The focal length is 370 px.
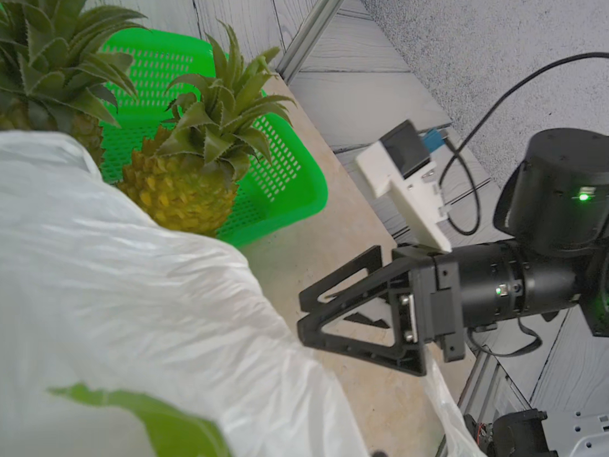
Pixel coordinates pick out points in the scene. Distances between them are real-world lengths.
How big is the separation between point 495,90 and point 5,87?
0.691 metres

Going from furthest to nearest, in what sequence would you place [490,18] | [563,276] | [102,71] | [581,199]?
[490,18]
[102,71]
[563,276]
[581,199]

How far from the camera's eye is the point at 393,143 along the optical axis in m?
0.233

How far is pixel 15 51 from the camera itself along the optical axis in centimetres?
23.8

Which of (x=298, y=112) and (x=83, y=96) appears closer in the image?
(x=83, y=96)

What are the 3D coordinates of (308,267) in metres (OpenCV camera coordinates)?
(0.010, 0.055, 0.548)

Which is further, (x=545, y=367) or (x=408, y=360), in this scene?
(x=545, y=367)

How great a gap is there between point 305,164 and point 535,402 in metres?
0.694

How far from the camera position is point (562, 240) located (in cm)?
21.2

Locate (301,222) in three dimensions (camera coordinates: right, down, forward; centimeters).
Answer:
(0.0, -0.6, 59.7)

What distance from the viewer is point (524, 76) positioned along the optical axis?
0.628 m

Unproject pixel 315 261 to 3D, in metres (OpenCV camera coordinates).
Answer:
(0.022, 0.049, 0.565)

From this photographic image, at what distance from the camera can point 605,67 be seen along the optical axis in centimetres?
55.2

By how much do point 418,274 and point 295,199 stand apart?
322 millimetres

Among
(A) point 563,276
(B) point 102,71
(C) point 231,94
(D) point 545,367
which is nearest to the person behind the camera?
(A) point 563,276

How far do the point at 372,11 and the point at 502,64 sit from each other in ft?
0.930

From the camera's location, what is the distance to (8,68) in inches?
9.69

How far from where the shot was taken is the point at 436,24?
27.52 inches

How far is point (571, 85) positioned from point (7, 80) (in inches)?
28.44

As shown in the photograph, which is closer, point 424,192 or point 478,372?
point 424,192

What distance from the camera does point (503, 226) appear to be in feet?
0.800

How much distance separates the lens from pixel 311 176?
1.656 ft

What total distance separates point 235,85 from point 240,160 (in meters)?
0.056
